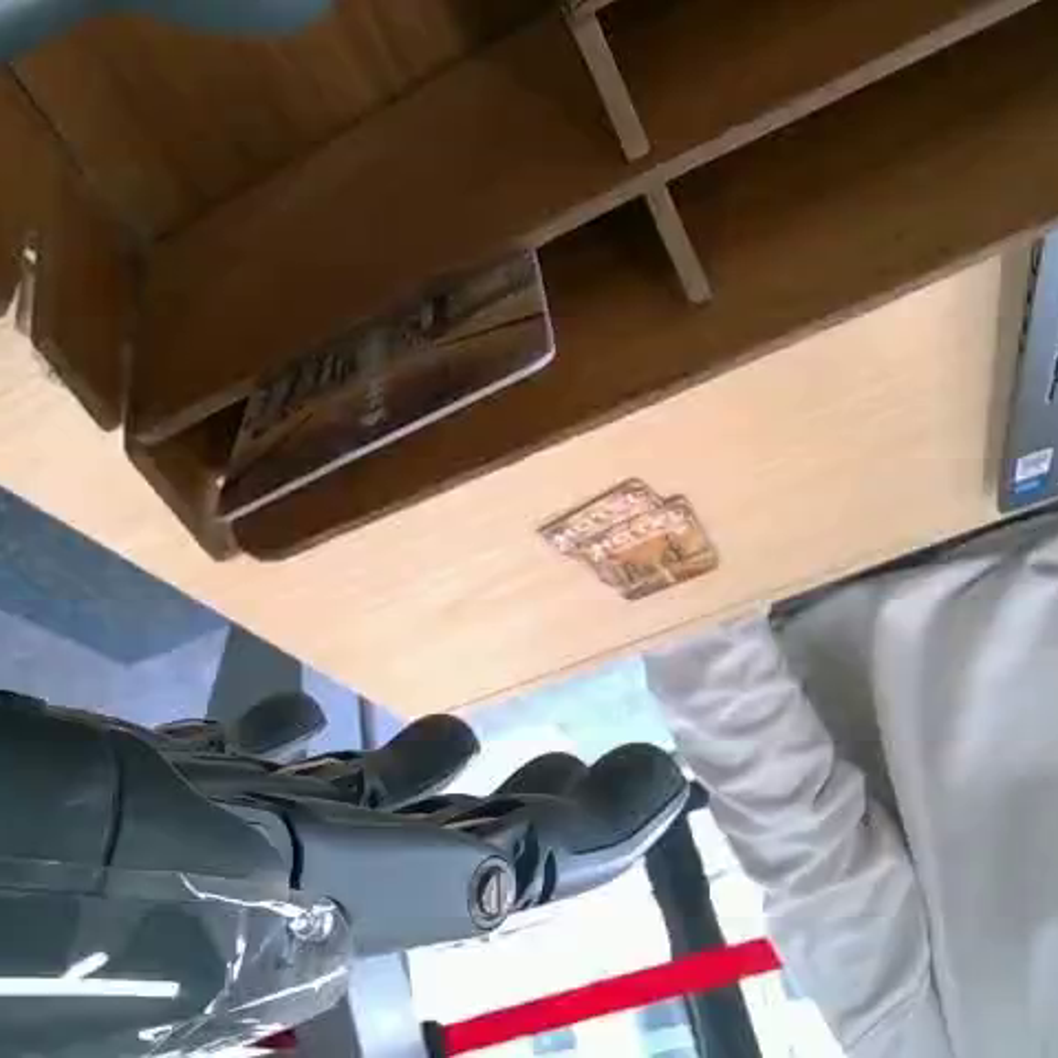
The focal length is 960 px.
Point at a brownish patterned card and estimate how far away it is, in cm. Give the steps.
Location: (389, 375)
Edge pixels: (228, 455), (546, 298)
Size in the image = sqrt((546 - 228)^2 + (455 - 298)^2) = 355 px
Actual size ≈ 5.6 cm
Depth = focal length * actual size / size in the image = 960 * 5.6 / 355 = 15.1 cm
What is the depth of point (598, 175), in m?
0.153
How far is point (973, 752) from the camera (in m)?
0.785
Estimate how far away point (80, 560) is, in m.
1.708
